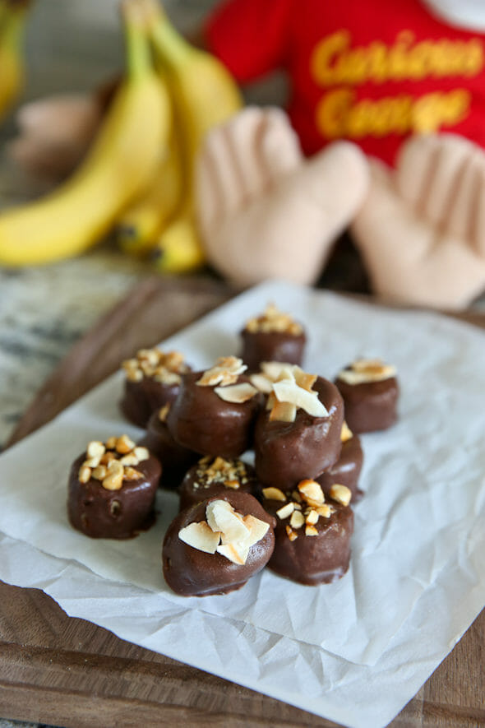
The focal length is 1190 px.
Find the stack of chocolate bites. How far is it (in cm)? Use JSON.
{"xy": [216, 472], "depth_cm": 43.8}
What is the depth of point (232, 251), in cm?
60.2
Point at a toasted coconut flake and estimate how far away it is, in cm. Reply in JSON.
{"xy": [299, 397], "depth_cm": 42.6}
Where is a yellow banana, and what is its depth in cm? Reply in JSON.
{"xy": [152, 206], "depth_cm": 64.6}
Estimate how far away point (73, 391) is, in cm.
51.6
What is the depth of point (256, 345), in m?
0.512
